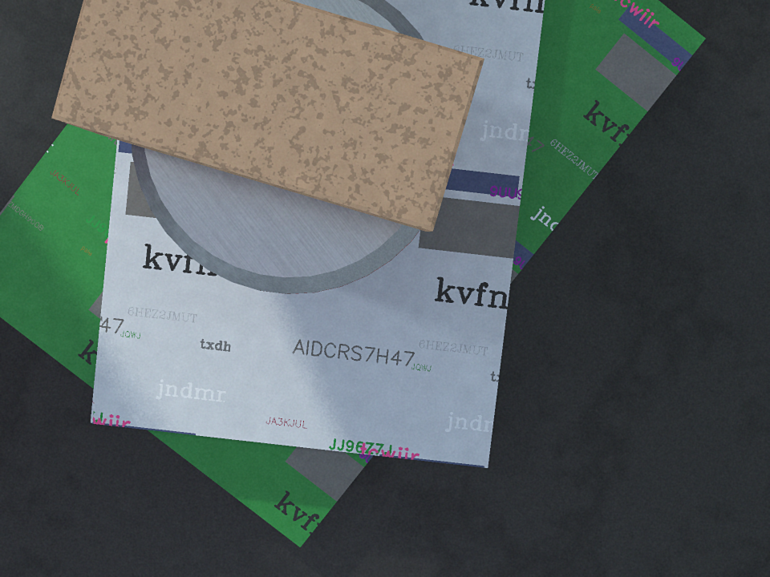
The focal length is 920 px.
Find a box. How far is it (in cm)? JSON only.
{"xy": [276, 98], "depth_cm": 17.5}
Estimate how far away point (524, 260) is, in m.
0.332
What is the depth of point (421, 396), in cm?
32.1
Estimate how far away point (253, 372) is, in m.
0.321
